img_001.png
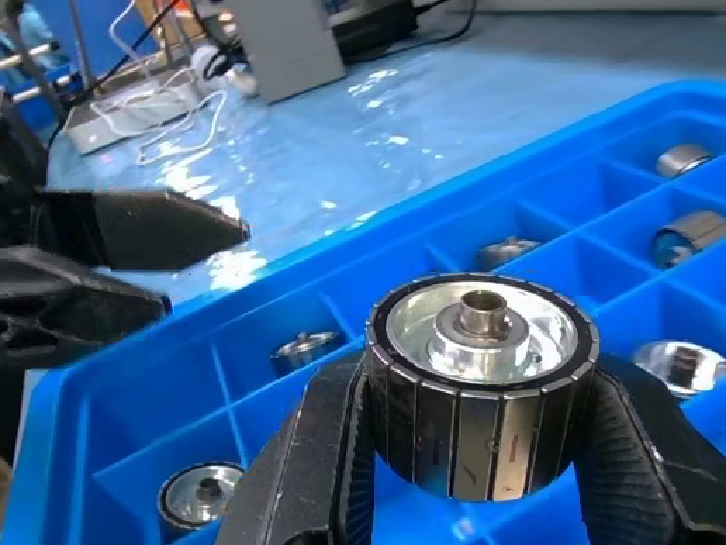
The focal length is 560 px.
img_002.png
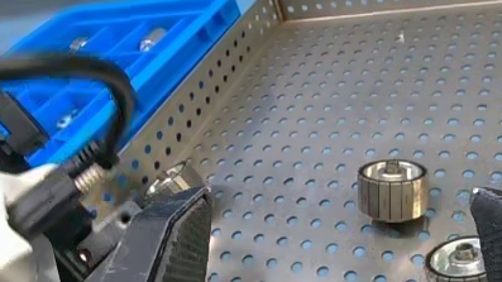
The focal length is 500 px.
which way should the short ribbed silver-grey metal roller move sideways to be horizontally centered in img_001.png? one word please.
Left.
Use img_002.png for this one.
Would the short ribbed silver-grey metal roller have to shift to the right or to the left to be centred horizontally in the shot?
Left.
